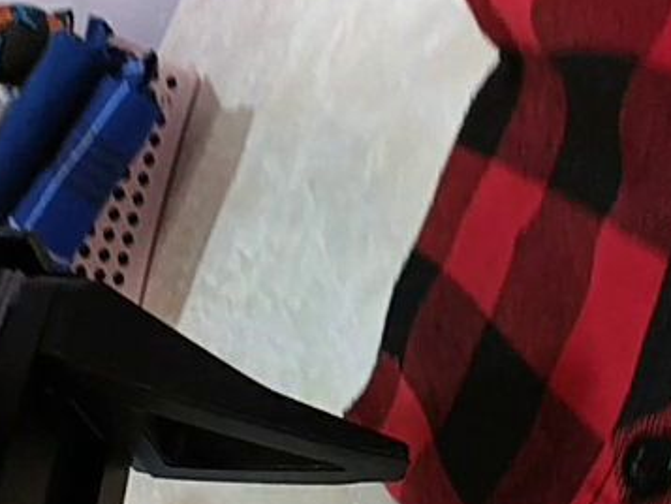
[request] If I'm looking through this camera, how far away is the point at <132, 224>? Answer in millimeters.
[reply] About 464 mm.
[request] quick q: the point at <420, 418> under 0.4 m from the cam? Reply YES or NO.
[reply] YES
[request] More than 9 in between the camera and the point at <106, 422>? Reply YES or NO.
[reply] NO
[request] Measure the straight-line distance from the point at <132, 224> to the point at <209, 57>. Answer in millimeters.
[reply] That's roughly 139 mm.
